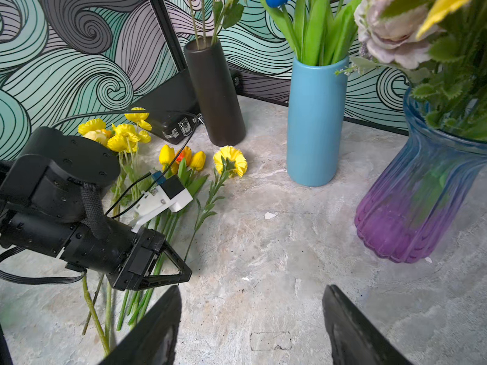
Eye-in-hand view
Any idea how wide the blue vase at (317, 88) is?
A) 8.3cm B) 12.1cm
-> A
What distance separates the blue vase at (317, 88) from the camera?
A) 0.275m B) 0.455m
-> A
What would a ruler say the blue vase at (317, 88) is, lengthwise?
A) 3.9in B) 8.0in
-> B
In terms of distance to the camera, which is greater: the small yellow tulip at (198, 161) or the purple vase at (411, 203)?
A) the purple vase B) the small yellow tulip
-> B
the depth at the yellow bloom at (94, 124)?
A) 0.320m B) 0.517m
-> B
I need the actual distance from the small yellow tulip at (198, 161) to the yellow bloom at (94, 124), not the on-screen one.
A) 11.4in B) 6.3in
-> A
